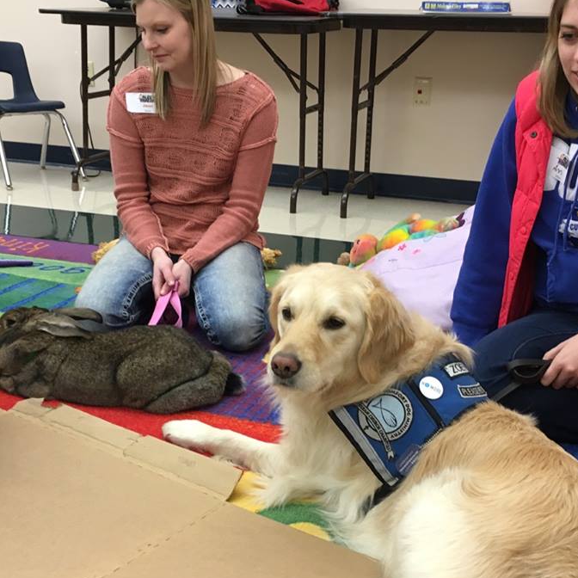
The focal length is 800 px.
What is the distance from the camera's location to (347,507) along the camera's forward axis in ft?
6.22

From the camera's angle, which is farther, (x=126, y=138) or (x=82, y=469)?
(x=126, y=138)

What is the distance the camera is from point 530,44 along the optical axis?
5218 millimetres

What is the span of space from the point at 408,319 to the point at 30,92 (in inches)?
206

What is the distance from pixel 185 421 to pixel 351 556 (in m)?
0.72

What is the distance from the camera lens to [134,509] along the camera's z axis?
1.86 metres

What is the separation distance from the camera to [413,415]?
1.78 metres

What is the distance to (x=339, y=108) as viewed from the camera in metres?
5.80

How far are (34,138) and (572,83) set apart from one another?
5437 millimetres

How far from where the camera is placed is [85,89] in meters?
5.75

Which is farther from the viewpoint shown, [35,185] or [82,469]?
[35,185]

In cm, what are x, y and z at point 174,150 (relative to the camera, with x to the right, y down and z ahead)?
(-45, -54, 315)

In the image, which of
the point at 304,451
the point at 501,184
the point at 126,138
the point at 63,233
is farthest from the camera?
the point at 63,233

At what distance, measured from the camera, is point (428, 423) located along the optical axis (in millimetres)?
1771

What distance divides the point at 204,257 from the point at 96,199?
264 cm

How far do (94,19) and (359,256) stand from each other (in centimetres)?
270

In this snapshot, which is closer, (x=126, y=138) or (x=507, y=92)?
(x=126, y=138)

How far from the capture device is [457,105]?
18.1ft

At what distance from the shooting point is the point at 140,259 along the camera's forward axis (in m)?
3.12

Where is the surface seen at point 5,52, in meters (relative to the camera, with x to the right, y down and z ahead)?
(-2.15, -1.79, 6.19)

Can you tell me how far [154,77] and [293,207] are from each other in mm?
2231

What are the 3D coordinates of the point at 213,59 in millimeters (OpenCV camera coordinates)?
(-278, -844, 3006)

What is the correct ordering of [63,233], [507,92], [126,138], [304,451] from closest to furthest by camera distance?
[304,451] → [126,138] → [63,233] → [507,92]
